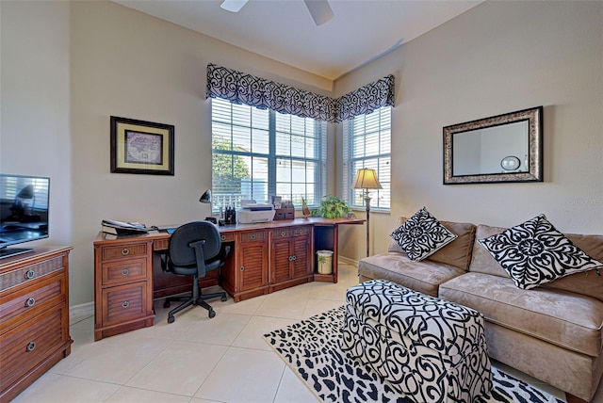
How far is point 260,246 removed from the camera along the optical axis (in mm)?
2734

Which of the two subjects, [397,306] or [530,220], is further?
[530,220]

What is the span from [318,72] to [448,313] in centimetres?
364

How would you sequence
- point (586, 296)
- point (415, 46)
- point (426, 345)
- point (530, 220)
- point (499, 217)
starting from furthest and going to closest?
point (415, 46)
point (499, 217)
point (530, 220)
point (586, 296)
point (426, 345)

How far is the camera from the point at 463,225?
247cm

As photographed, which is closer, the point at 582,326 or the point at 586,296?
the point at 582,326

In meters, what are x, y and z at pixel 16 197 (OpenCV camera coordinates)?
(-1.83, -0.03, 1.59)

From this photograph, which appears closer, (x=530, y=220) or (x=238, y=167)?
(x=530, y=220)

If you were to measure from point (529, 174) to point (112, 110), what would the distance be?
154 inches

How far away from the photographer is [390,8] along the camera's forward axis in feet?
8.21

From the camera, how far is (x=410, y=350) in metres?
1.36

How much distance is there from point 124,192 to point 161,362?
5.47 ft

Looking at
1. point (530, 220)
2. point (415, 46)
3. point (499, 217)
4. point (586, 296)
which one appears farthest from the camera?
point (415, 46)

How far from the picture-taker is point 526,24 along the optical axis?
2.20 m

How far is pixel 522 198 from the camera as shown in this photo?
7.37ft

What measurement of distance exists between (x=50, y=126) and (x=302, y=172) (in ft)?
9.24

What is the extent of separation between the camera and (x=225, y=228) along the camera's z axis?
266 centimetres

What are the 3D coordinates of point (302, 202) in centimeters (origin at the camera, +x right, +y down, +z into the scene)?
(2, 2, 368)

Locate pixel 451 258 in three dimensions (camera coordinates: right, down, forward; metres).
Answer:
(1.44, 0.55, 2.38)

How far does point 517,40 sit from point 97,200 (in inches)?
165

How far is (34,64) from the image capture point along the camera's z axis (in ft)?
6.74

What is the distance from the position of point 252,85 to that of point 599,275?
3588 mm

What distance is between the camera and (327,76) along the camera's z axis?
13.1 feet
